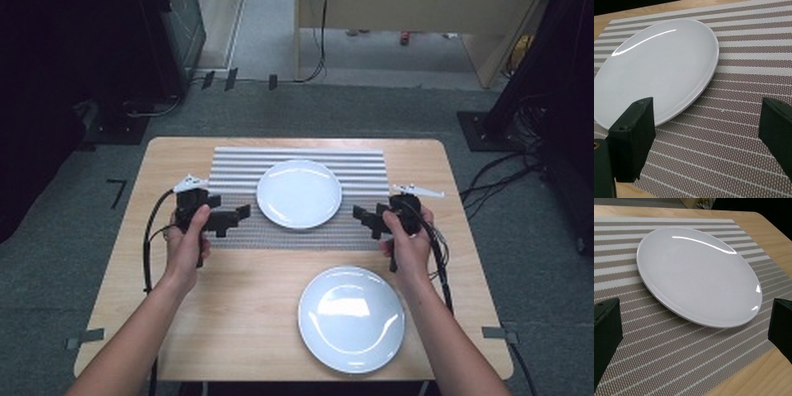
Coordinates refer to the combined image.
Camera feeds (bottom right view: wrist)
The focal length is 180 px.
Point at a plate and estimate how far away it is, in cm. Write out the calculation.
Pixel: (699, 275)
Edge pixels: (638, 244), (758, 309)
Span in the image = sqrt((758 - 638)^2 + (309 - 244)^2) = 136 px
True span ≈ 19.4 cm
Depth = focal length * true span / span in the image = 180 * 19.4 / 136 = 25.7 cm
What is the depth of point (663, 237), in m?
0.294
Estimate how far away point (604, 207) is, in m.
0.315
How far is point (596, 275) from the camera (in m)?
0.221
